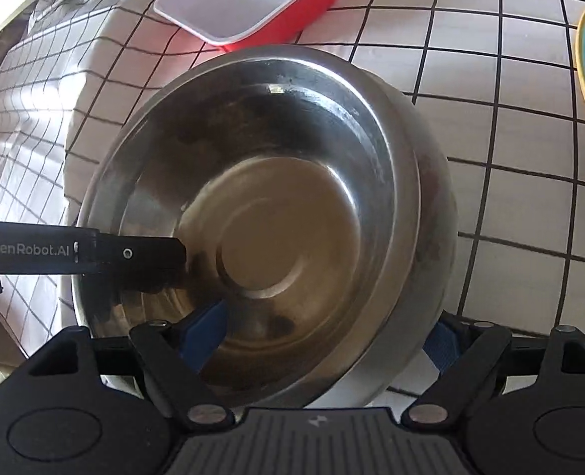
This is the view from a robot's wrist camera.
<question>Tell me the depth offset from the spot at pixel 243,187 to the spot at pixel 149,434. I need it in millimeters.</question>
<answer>About -128 mm.</answer>
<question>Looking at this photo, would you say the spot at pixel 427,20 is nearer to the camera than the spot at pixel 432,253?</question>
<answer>No.</answer>
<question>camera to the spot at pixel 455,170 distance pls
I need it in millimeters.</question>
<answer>About 177 mm.</answer>
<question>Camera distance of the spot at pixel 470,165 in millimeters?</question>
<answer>About 174 mm.</answer>
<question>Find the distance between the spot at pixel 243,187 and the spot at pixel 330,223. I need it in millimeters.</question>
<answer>About 48 mm.</answer>
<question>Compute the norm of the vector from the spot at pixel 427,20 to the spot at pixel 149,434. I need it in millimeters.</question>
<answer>About 264 mm.</answer>
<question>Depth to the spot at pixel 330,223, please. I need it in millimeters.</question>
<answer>About 159 mm.</answer>
